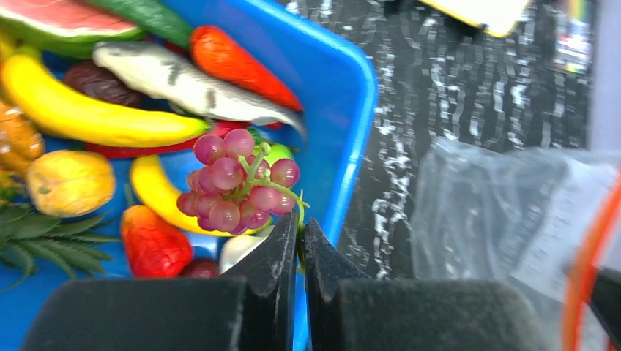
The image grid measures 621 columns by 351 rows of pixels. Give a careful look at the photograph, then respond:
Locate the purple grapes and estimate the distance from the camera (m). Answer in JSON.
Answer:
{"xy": [238, 183], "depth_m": 0.155}

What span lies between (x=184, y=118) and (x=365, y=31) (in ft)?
0.936

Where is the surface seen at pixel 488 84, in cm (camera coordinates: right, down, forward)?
(31.2, -16.0, 53.4)

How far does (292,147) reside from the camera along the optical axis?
0.366 m

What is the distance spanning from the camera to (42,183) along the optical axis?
249 millimetres

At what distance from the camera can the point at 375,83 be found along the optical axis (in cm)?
29.2

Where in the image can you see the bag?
(505,219)

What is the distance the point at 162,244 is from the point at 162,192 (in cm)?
5.0

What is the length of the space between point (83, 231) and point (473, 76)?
57.2 cm

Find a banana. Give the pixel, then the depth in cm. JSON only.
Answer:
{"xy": [88, 117], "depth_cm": 24.0}

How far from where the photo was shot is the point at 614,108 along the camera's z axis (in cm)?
66.2

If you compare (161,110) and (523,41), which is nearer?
(161,110)

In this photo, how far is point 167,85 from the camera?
26.0 centimetres

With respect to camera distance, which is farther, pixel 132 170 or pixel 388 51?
pixel 388 51

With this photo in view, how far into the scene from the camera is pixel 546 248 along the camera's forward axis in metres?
0.278

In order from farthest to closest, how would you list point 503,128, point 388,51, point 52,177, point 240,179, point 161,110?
point 503,128 → point 388,51 → point 161,110 → point 52,177 → point 240,179

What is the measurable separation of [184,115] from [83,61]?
8.9 cm

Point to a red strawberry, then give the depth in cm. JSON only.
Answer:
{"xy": [154, 245], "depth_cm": 28.9}

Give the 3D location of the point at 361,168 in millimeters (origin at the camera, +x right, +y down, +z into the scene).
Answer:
(78, -14, 438)

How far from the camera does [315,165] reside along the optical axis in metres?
0.323

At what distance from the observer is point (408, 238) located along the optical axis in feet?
1.560
